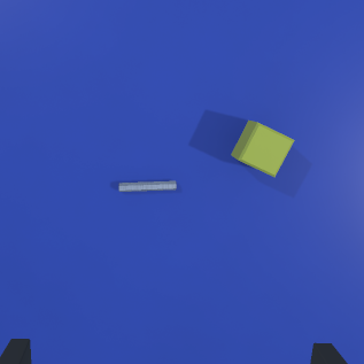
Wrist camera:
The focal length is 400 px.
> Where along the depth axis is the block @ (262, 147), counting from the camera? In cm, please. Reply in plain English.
From where the picture was taken, the block @ (262, 147) is about 21.6 cm away.
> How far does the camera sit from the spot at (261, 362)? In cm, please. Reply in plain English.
The distance from the camera to the spot at (261, 362) is 26.8 cm.
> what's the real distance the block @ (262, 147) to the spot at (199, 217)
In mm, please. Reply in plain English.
The actual distance between the block @ (262, 147) and the spot at (199, 217) is close to 58 mm.
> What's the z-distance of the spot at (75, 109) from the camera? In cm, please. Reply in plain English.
From where the picture was taken, the spot at (75, 109) is about 22.6 cm away.
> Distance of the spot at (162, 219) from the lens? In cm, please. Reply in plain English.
The distance between the lens and the spot at (162, 219) is 24.3 cm.
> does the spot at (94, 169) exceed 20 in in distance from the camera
No
